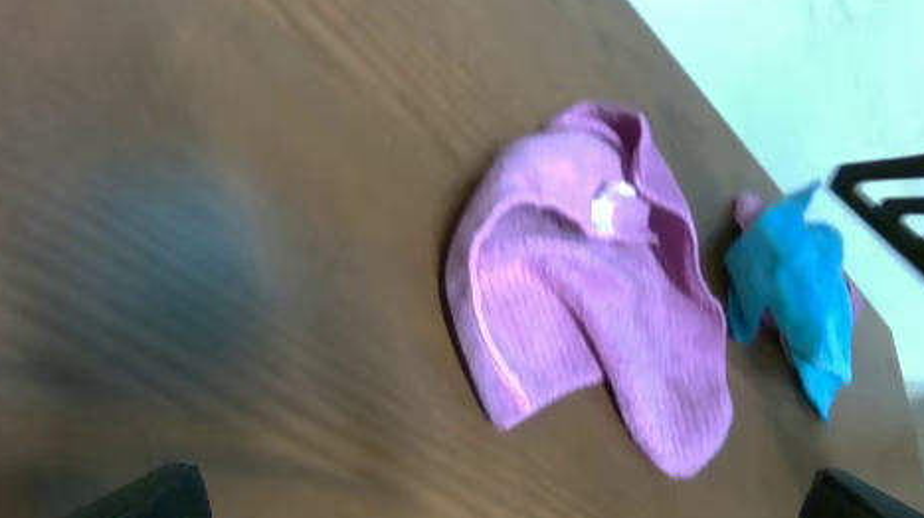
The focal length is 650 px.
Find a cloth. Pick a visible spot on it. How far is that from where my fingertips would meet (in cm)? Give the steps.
Where the fingertips would meet: pixel (491, 499), depth: about 9.5 cm
Cloth: pixel (784, 259), depth: about 60.3 cm
Ahead = object depth - fingertip depth = 60.3 - 9.5 = 50.8 cm
Right of the fingertips: about 27.1 cm
Down from the fingertips: about -4.6 cm
Straight-line distance = sqrt(ahead^2 + right^2 + down^2) = sqrt(50.8^2 + 27.1^2 + (-4.6)^2) = 57.8 cm
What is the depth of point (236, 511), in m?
0.214
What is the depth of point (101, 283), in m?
0.206
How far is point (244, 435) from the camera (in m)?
0.224
